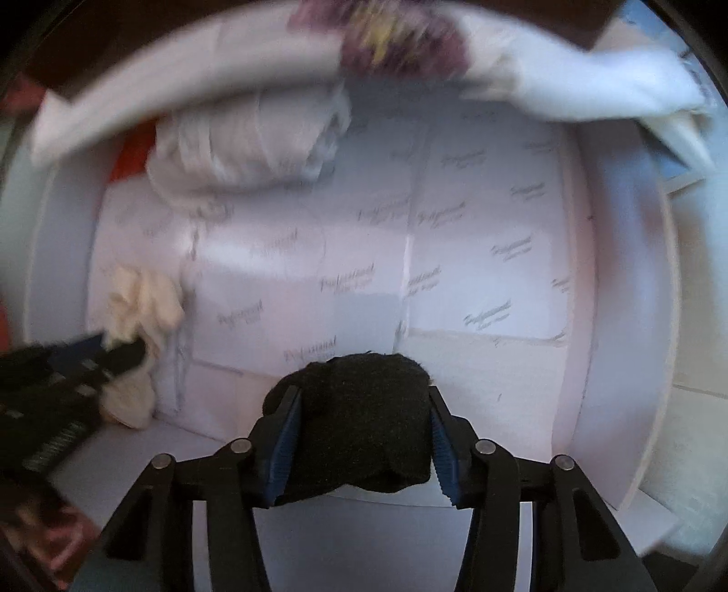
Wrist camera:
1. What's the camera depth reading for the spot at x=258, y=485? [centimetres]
6.3
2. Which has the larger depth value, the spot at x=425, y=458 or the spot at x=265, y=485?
spot at x=425, y=458
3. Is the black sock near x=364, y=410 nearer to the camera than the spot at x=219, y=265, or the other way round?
black sock near x=364, y=410
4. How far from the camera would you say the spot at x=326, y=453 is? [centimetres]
9.4
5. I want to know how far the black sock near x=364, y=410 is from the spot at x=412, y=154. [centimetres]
14.2
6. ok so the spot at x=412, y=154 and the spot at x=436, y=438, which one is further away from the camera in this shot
spot at x=412, y=154
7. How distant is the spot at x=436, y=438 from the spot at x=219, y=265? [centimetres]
14.7
